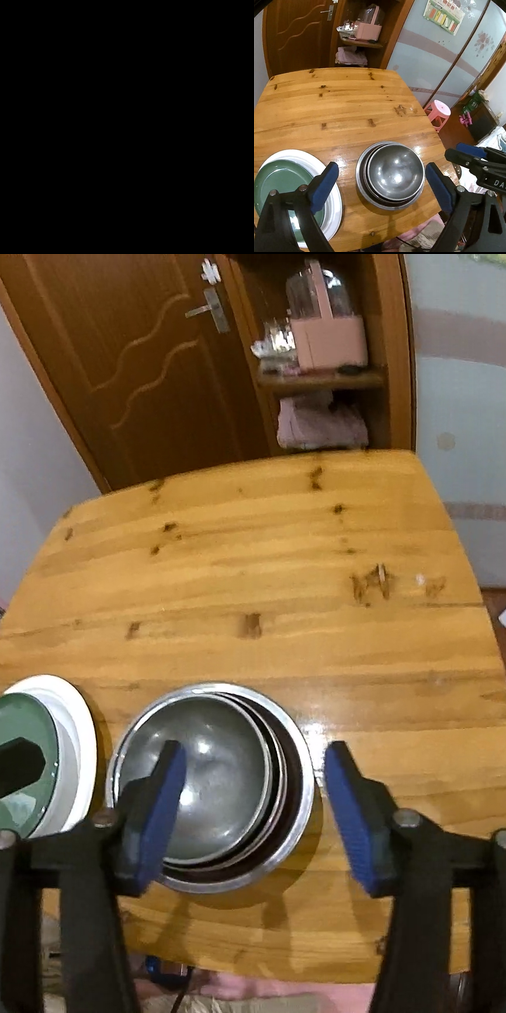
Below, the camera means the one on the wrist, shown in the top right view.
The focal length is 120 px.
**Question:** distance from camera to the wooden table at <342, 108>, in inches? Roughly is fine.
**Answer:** 14 in

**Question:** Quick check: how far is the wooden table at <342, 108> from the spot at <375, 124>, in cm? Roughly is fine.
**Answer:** 11 cm

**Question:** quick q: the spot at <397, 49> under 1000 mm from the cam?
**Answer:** Yes

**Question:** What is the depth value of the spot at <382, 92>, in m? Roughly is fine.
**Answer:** 0.46 m

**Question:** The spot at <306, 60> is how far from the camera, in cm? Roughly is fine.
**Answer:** 106 cm

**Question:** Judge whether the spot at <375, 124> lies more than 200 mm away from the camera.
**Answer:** Yes

